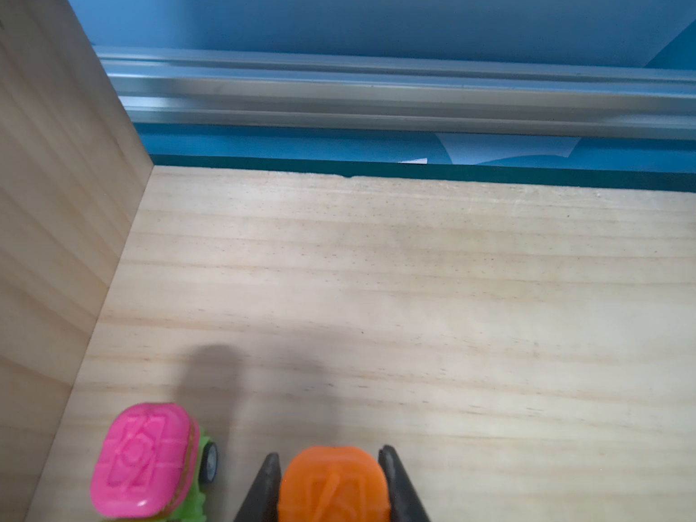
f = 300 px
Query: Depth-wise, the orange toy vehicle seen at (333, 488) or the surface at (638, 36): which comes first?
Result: The orange toy vehicle seen at (333, 488).
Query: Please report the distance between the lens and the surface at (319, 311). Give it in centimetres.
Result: About 14.7cm.
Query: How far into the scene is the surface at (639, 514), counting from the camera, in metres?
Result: About 0.120m.
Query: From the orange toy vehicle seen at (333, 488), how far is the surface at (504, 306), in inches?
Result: About 5.1in.
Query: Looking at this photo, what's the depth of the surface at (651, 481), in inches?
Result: About 5.0in.
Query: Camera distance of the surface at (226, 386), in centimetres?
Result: About 12.4cm.
